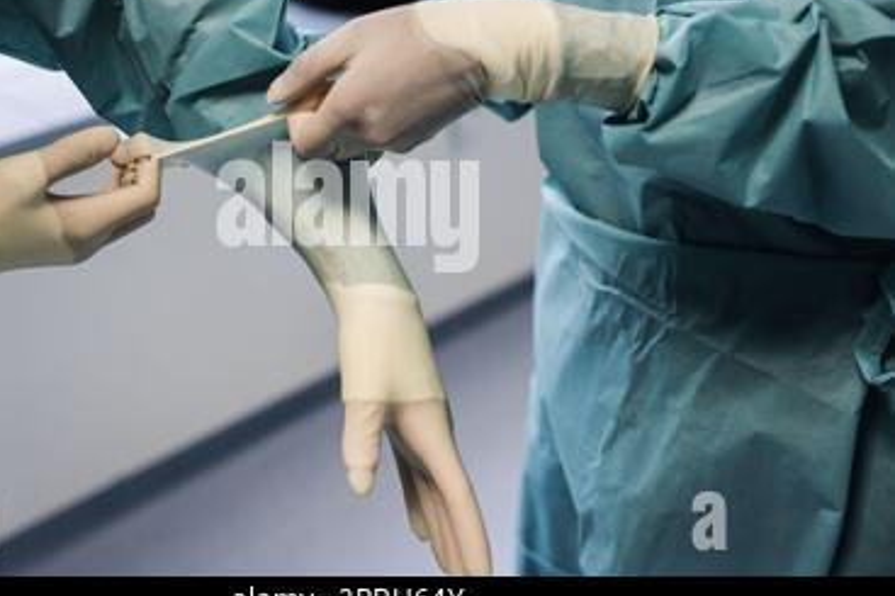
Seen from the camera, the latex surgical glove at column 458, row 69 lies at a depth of 133.4 cm.
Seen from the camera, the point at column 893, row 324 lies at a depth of 142.3 cm.
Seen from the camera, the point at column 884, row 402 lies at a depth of 145.3 cm.
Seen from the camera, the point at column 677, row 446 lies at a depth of 151.0 cm.
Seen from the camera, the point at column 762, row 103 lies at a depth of 130.6 cm.
